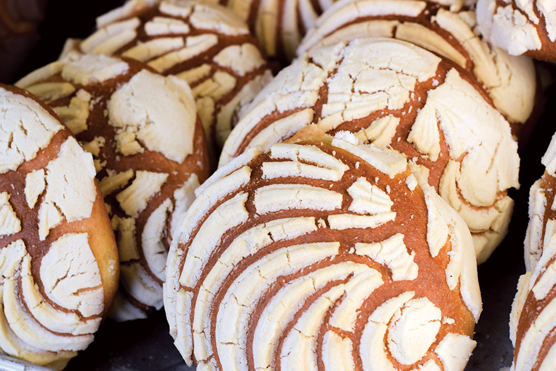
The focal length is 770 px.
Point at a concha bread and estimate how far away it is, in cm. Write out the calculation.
Position in the image: (398, 122)
Endpoints: (278, 75), (516, 170)
Span in pixels = √((516 - 278)² + (170 - 75)²) = 256 px
True span ≈ 9.5 cm
Distance from the camera = focal length · true span / span in pixels = 770 · 9.5 / 256 = 28.6 cm
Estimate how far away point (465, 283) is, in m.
0.26
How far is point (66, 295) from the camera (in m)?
0.28
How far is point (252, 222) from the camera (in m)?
0.26
